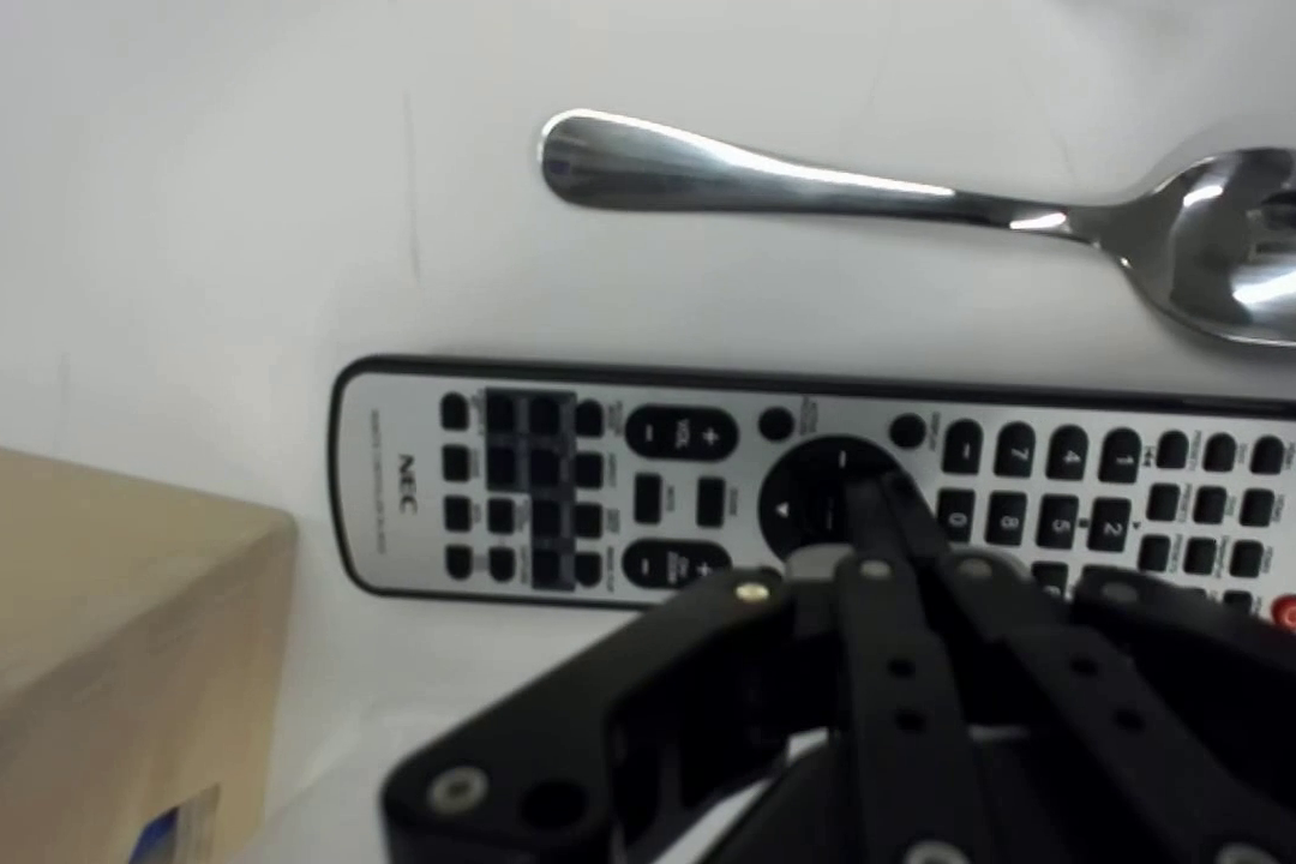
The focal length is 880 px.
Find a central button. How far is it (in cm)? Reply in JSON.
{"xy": [803, 517], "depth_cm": 17.7}
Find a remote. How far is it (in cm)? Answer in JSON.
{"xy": [552, 484], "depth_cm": 17.9}
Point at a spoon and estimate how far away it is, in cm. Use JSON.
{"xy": [1294, 247], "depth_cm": 16.4}
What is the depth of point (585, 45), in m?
0.174
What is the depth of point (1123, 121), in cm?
17.3
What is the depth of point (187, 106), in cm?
17.9
